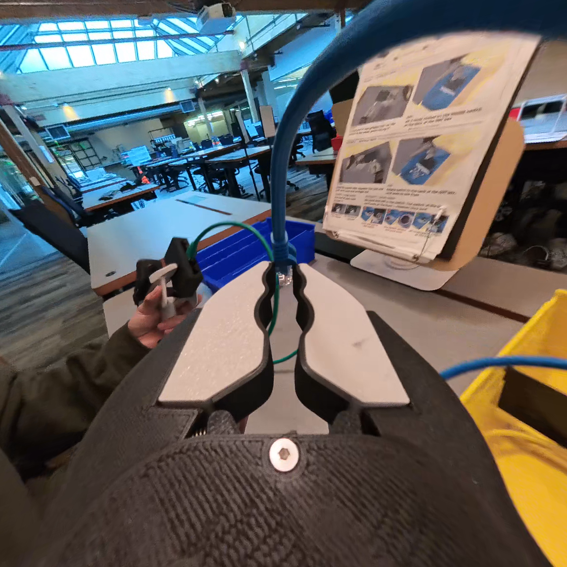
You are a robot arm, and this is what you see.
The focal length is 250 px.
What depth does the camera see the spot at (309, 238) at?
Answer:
66.4 centimetres
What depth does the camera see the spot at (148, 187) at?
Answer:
275.9 centimetres
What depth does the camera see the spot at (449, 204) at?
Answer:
40.5 centimetres
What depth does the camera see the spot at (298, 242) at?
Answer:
64.4 centimetres
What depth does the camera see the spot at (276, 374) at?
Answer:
42.5 centimetres
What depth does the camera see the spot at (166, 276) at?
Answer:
38.7 centimetres
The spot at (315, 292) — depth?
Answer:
10.4 centimetres
